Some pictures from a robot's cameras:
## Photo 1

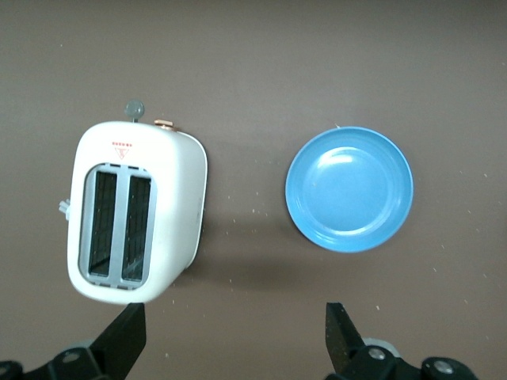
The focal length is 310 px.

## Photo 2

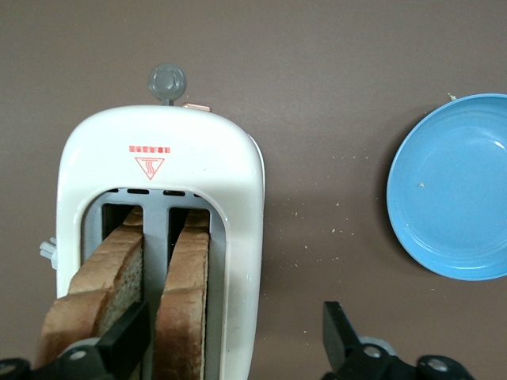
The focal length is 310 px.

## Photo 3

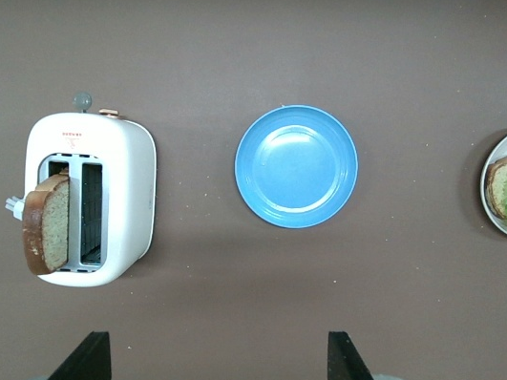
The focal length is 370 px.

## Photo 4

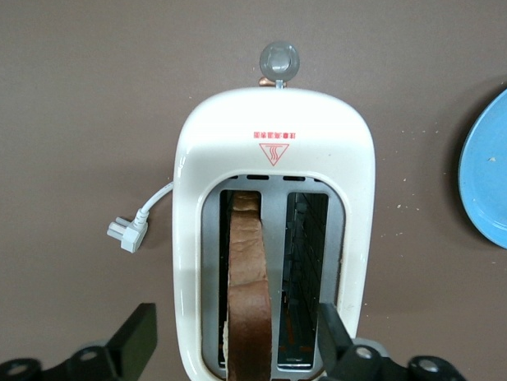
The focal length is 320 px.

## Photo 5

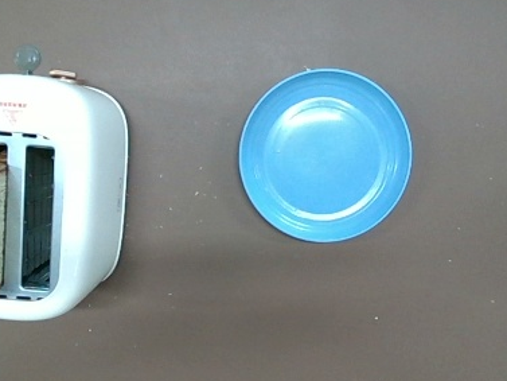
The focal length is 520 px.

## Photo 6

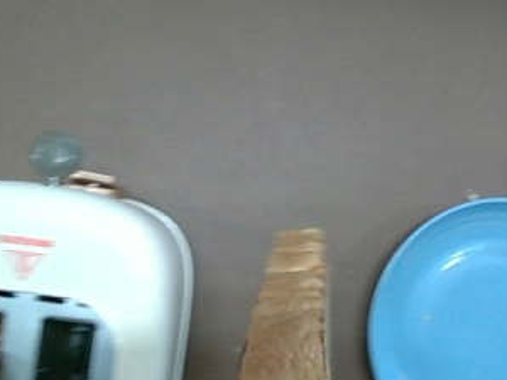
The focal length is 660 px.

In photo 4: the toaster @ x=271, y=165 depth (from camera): 18.6 cm
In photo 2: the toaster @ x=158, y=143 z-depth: 17.7 cm
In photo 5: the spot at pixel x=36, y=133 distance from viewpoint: 44.9 cm
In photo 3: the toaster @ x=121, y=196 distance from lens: 45.9 cm
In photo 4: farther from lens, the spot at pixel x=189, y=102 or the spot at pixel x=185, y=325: The spot at pixel x=189, y=102
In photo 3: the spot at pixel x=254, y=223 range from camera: 62.9 cm
